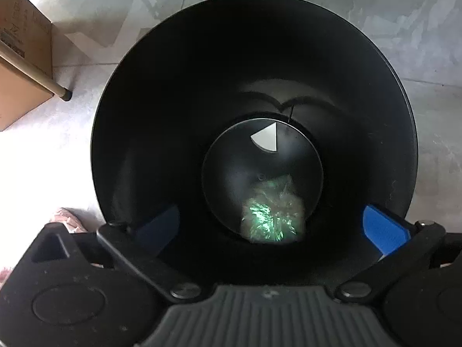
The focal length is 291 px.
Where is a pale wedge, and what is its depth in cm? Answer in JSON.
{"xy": [265, 138], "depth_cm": 43.3}
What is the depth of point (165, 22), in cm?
18.9
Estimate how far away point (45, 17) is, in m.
0.48
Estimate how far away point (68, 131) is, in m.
0.45
